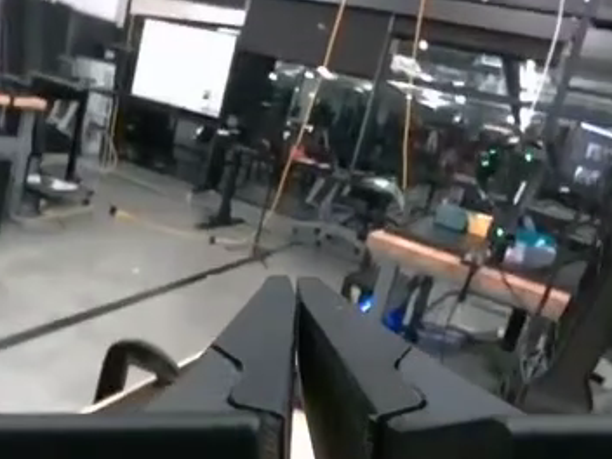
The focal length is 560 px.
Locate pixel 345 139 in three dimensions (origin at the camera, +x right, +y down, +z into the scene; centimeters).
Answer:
(31.1, -75.3, 475.9)

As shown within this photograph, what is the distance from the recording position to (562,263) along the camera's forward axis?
2133mm

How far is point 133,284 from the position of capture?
3166 millimetres

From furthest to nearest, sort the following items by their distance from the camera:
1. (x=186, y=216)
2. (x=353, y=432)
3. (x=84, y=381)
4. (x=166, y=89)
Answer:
(x=166, y=89), (x=186, y=216), (x=84, y=381), (x=353, y=432)

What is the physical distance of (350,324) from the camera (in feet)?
0.28

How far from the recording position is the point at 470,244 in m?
2.30

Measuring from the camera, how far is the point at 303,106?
4.78 metres

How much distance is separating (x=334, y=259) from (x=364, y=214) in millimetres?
504

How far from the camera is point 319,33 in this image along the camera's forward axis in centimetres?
492.9

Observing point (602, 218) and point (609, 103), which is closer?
point (602, 218)

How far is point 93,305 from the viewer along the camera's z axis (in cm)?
275.4

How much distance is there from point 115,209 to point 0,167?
1.49 metres

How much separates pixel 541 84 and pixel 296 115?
1917 mm

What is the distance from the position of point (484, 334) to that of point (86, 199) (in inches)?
120.68

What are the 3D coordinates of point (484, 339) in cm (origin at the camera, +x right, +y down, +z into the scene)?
(93.9, 58.6, 317.0)

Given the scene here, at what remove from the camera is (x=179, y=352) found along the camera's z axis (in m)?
2.56

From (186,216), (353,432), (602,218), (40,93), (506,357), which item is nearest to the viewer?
(353,432)

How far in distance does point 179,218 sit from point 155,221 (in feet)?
0.91

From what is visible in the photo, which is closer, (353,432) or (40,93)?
(353,432)

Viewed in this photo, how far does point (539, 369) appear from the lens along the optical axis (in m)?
0.62

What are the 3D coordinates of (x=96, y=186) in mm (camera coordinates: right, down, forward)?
(-1956, -396, 5052)

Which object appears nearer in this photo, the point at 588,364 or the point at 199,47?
the point at 588,364

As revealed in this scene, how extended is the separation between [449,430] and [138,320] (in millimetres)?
2866
